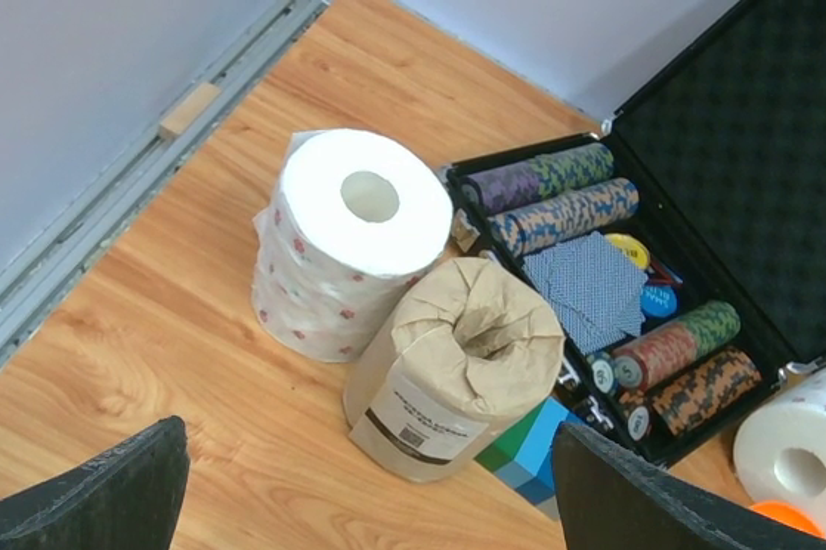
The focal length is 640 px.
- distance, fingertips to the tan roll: 20 centimeters
